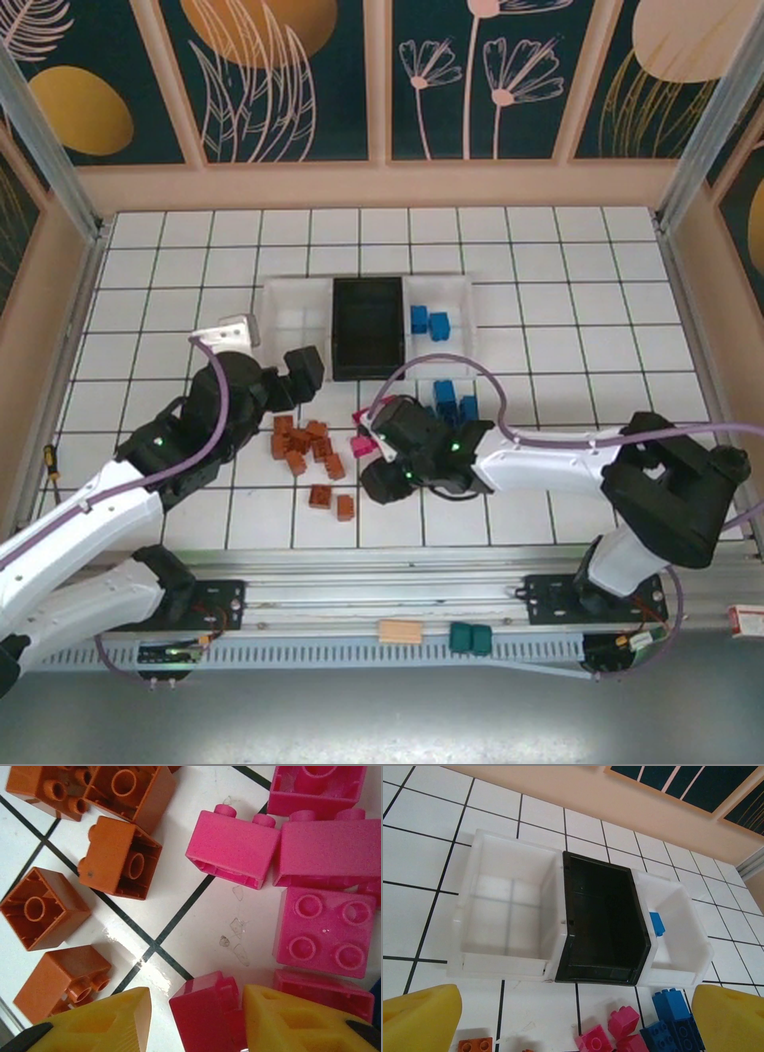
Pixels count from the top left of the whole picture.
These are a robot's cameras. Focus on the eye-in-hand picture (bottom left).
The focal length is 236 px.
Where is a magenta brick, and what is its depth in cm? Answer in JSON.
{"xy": [205, 1013], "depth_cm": 8.9}
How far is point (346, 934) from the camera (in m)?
0.088
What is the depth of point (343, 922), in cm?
8.7
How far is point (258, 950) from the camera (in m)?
0.114
